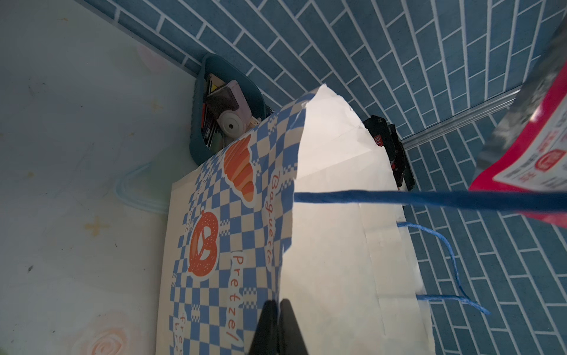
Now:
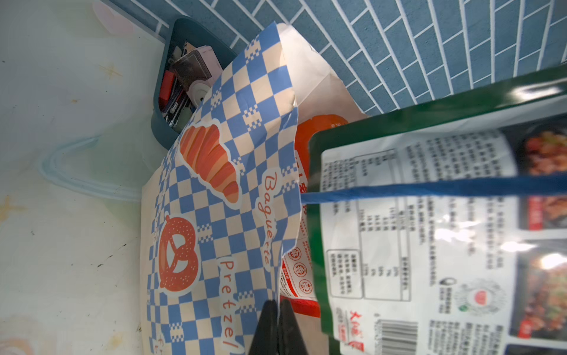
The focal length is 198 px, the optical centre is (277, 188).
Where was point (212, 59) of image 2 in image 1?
[238, 91]
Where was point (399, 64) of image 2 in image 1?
[390, 86]
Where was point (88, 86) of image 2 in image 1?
[140, 120]
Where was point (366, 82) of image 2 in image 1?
[362, 100]
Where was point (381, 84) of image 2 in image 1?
[375, 102]
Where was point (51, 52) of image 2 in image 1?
[112, 94]
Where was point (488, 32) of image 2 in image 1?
[462, 61]
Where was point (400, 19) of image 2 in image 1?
[391, 52]
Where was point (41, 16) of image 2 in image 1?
[102, 64]
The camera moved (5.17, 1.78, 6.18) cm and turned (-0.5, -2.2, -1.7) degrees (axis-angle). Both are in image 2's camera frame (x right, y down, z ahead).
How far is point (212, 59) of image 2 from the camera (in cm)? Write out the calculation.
Match in image 1: (238, 91)
Lens distortion: small, but non-square pixels can throw off triangulation
Estimated depth ~ 32.9 cm
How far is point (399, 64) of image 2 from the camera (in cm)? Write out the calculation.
Match in image 1: (390, 86)
Lens distortion: small, but non-square pixels can throw off triangulation
Estimated depth ~ 48.7 cm
